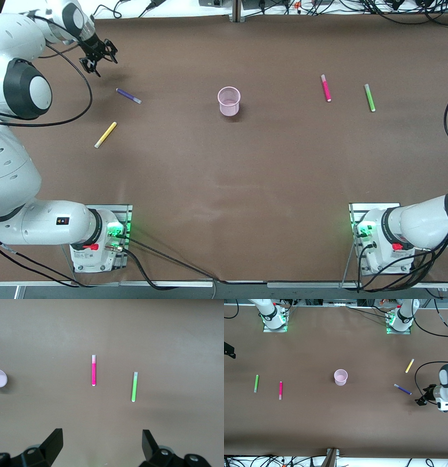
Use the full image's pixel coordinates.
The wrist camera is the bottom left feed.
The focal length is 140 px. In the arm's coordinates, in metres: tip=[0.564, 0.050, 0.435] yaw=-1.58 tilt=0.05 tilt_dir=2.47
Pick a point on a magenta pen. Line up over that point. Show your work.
Magenta pen: at (93, 370)
Where the gripper would land: (112, 381)
Offset right in the picture ≈ -0.080 m
Offset up in the picture ≈ 0.051 m
Picture right, in the arm's axes = (cos(yaw), sin(yaw)) = (cos(-1.58), sin(-1.58)) = (-0.009, -1.000)
Picture up, in the arm's axes = (-sin(yaw), cos(yaw)) = (1.000, -0.009)
Move = offset right × picture right + offset up × picture up = -0.080 × (-0.009, -1.000) + 0.051 × (1.000, -0.009) = (0.052, 0.080) m
New position = tip + move = (0.564, 0.050) + (0.052, 0.080) = (0.616, 0.130) m
Length of the move = √(0.052² + 0.080²) = 0.095 m
Already lined up (within 0.02 m)? 0.095 ≥ 0.02, so no
